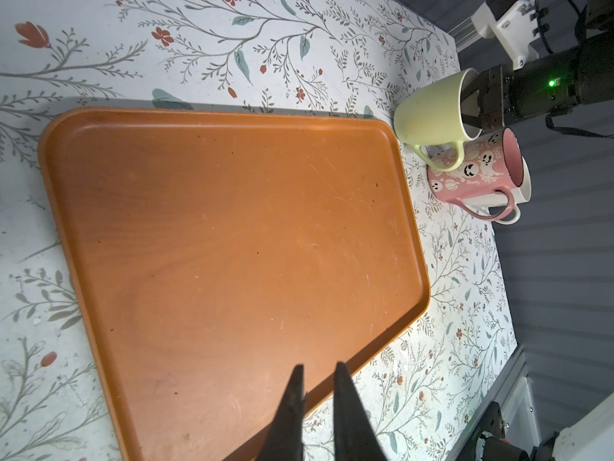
From where the picture was taken, the spot at (x=184, y=274) is about twenty-one centimetres away.
Given the spot at (x=373, y=186) and the spot at (x=157, y=233), the farther one from the lens is the spot at (x=373, y=186).
In the comparison between the spot at (x=226, y=258) and the spot at (x=52, y=328), the closer to the camera is the spot at (x=52, y=328).
The estimated distance from the spot at (x=187, y=285) to the spot at (x=157, y=233) is four centimetres.
